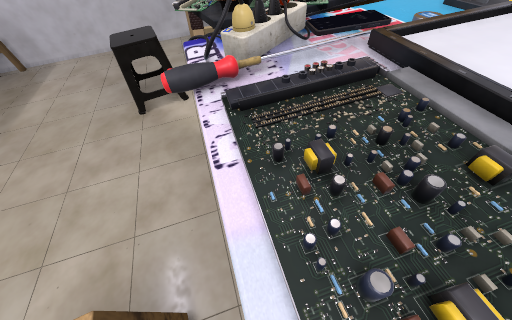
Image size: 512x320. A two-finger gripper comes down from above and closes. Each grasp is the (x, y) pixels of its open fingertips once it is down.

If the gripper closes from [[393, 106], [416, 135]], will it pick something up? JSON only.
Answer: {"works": true}

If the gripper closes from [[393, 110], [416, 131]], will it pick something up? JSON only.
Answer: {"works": true}

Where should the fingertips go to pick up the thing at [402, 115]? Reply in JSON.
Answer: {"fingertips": [[389, 122], [419, 118]]}

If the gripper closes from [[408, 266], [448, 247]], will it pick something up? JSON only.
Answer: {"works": false, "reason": "slips"}

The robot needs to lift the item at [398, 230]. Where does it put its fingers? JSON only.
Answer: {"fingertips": [[377, 250], [417, 234]]}

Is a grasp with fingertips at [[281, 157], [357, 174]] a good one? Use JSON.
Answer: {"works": false, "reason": "blocked"}

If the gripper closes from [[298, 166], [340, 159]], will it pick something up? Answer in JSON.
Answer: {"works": true}

